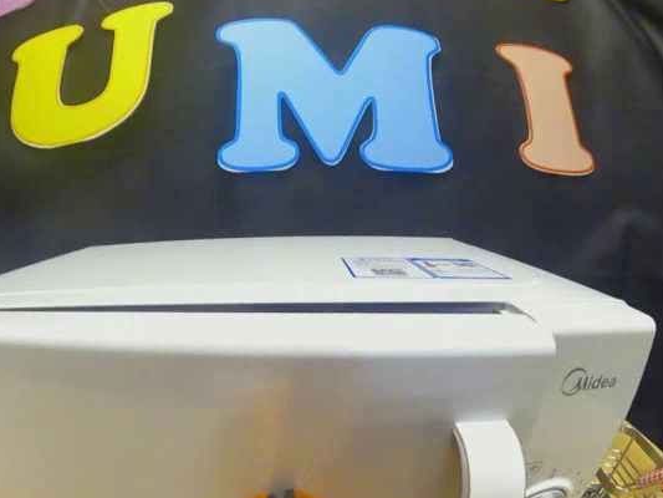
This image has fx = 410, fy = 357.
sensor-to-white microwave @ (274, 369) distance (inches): 4.4
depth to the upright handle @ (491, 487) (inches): 3.8
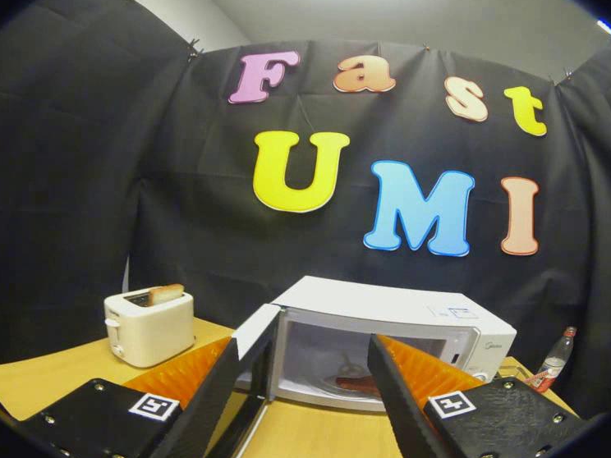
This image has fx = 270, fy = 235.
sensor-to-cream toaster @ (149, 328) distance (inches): 17.0
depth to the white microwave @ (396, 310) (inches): 15.0
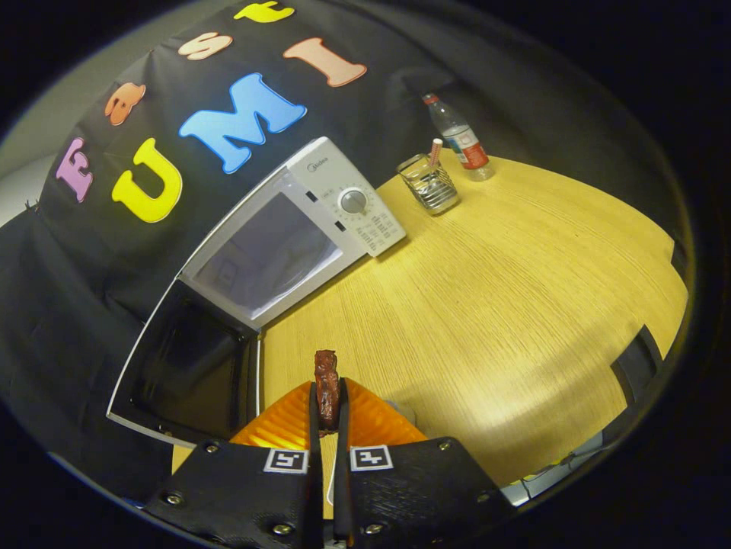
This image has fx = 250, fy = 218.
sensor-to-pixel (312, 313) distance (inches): 18.1
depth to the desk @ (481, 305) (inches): 10.7
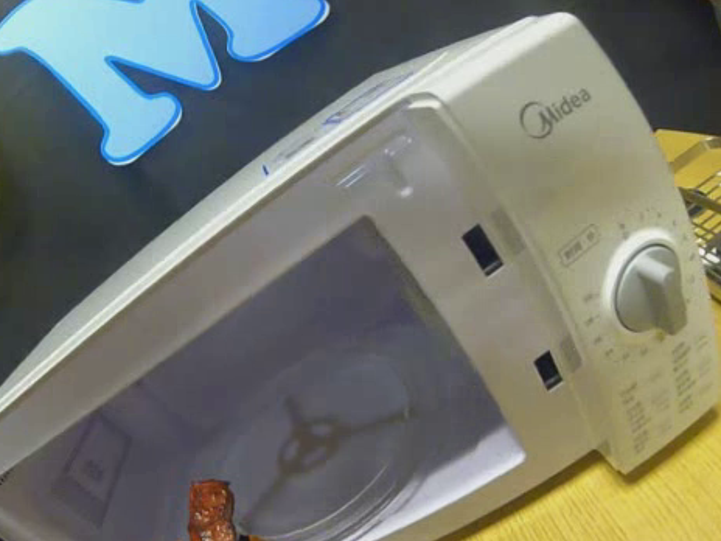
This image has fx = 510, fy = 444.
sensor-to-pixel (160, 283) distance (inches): 6.2
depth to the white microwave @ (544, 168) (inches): 5.9
